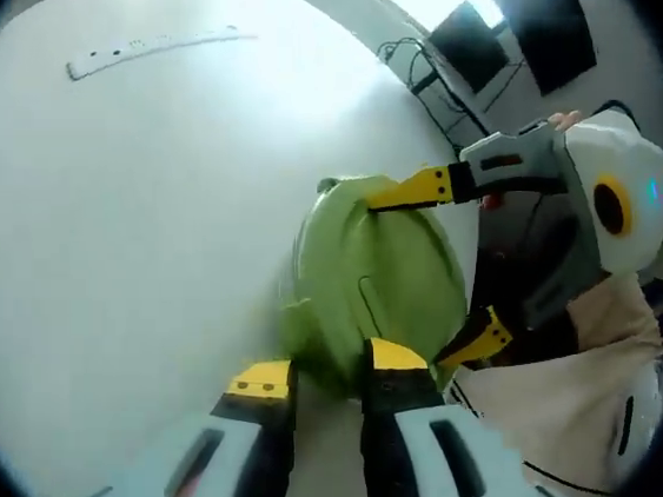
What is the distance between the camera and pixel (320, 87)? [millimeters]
316 millimeters

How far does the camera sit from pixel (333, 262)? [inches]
4.8 inches

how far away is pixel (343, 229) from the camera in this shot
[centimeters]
13.1 centimeters

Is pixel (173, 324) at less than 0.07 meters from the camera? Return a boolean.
false

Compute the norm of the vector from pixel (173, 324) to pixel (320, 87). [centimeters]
35.4 centimeters

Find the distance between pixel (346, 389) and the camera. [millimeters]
104 millimeters

